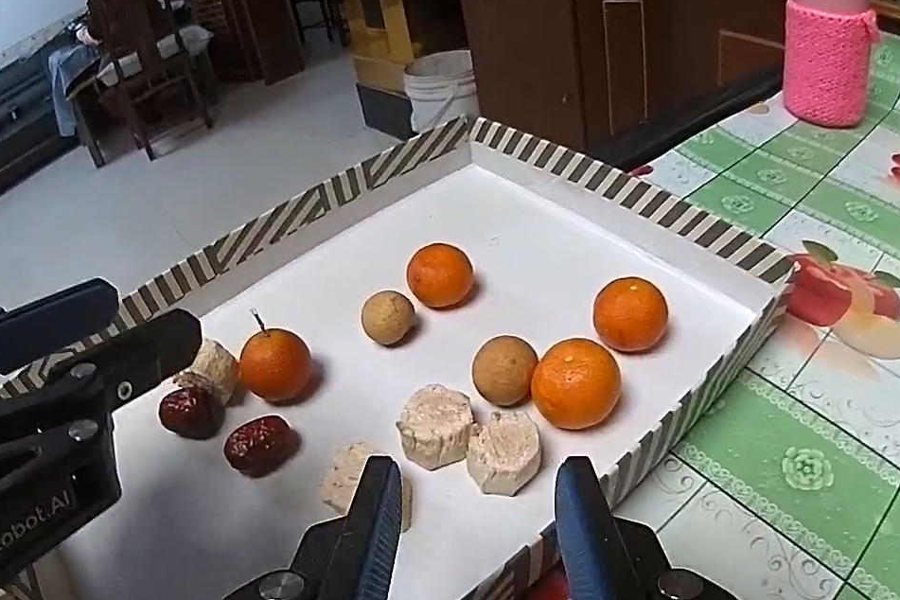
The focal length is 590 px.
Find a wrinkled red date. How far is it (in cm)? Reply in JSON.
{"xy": [255, 448], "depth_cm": 21.7}
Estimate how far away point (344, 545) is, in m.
0.09
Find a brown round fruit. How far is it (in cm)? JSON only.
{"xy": [502, 362], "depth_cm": 22.2}
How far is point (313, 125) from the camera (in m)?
2.58
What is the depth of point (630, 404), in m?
0.23
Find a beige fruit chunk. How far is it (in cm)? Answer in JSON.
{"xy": [434, 422], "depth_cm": 21.3}
